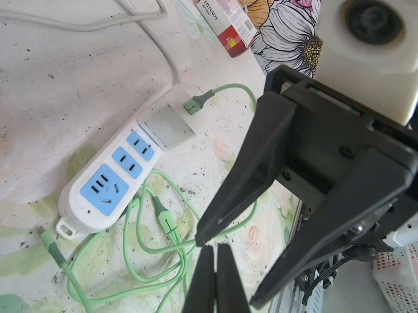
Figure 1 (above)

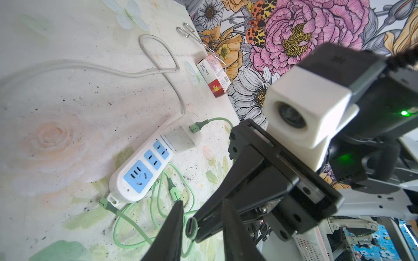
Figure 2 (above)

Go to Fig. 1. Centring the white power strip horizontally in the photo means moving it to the right.
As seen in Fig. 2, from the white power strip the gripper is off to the right.
